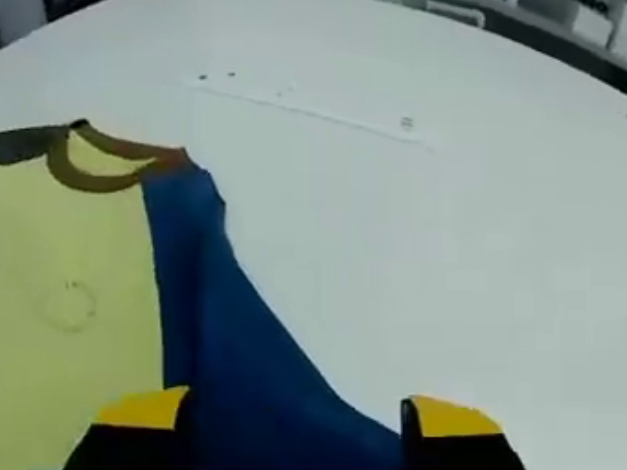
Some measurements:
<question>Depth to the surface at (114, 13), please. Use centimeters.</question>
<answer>Roughly 55cm</answer>
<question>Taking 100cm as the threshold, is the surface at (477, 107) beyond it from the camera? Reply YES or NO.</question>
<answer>NO</answer>
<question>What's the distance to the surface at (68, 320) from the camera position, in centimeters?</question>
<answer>Roughly 19cm</answer>
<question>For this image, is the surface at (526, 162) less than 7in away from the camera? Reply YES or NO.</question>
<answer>NO</answer>
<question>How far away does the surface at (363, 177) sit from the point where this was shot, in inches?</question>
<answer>Roughly 13in</answer>
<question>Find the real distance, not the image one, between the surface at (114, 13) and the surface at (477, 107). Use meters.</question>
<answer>Roughly 0.63m</answer>
